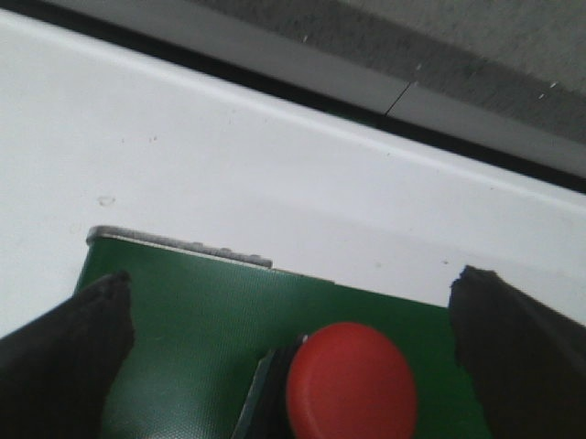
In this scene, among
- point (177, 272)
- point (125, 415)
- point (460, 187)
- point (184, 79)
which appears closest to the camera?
point (125, 415)

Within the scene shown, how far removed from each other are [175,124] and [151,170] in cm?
4.0

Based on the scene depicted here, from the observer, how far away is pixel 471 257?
0.336 metres

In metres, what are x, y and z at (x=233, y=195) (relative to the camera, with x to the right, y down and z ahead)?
(-0.040, -0.003, 0.296)

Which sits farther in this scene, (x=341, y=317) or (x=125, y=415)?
(x=341, y=317)

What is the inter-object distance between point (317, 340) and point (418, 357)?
0.374 feet

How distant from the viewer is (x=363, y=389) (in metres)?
0.108

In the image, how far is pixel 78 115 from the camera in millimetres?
287

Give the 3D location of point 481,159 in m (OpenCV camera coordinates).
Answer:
(0.163, -0.035, 0.392)

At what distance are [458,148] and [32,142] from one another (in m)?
0.319

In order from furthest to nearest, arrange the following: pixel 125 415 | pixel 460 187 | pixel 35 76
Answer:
pixel 460 187
pixel 35 76
pixel 125 415

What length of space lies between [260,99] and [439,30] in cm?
13.3

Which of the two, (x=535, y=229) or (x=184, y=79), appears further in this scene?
(x=535, y=229)

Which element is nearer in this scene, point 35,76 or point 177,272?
point 177,272

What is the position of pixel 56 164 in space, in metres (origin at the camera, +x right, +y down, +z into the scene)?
(-0.141, -0.021, 0.269)

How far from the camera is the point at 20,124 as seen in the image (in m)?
0.273

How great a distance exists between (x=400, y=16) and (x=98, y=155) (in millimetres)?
206

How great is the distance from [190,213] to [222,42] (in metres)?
0.125

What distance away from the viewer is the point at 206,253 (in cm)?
19.9

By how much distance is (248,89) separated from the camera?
1.124 feet

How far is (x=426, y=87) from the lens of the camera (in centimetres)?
32.0

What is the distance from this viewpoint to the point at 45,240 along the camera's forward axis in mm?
248

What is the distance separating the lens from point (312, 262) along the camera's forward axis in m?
0.292
